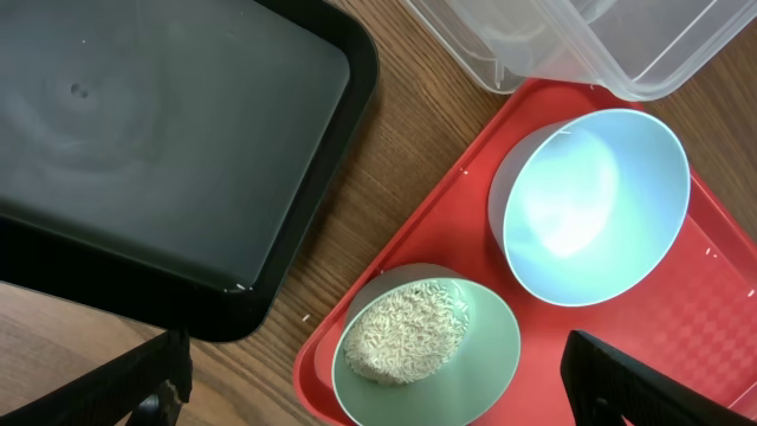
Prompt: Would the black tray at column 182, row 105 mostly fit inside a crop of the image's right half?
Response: no

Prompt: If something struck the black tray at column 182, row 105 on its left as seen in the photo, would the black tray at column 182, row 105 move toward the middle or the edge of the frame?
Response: the middle

